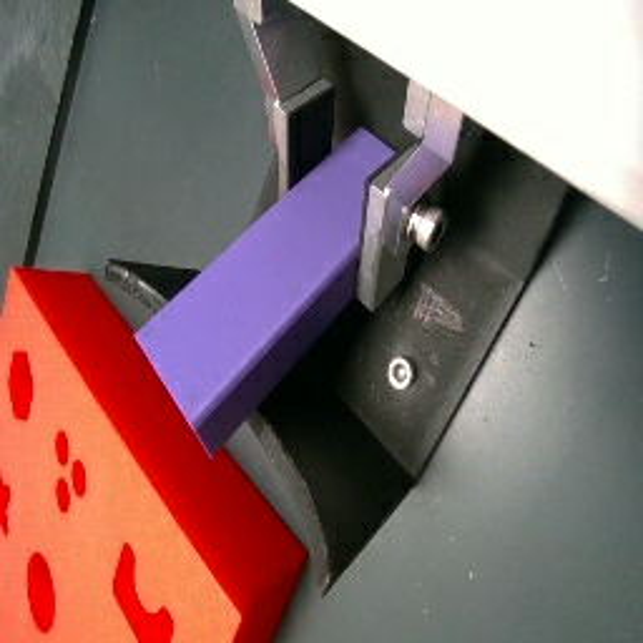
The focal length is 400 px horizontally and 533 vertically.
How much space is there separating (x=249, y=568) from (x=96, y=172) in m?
0.24

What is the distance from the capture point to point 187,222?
23.7 centimetres

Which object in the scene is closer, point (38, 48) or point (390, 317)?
point (390, 317)

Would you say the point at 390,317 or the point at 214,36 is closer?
the point at 390,317

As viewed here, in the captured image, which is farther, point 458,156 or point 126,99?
point 126,99

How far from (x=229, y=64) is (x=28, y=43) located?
17.9 cm

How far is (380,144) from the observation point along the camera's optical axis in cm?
15.4

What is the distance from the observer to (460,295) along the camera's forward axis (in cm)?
14.7

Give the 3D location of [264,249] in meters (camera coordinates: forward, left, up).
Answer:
(0.147, 0.018, 0.021)

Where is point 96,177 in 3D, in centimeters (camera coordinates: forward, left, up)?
(28.8, 16.0, 8.2)

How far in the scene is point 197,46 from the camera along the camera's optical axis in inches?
9.09

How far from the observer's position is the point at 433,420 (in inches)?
6.03

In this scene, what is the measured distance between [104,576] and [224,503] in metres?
0.07

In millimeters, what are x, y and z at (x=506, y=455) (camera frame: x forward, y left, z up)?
(146, -72, -37)

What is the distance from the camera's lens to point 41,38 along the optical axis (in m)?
0.28

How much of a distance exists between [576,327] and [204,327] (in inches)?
4.91

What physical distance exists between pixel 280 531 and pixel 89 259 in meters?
0.21

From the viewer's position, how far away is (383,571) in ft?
0.57

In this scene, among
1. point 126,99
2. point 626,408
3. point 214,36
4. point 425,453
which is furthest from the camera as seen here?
point 126,99

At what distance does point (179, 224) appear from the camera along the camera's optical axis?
0.788 ft

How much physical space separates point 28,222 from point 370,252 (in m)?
0.32

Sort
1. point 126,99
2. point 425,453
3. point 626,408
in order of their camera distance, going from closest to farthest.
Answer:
point 626,408 < point 425,453 < point 126,99

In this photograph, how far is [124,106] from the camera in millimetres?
269
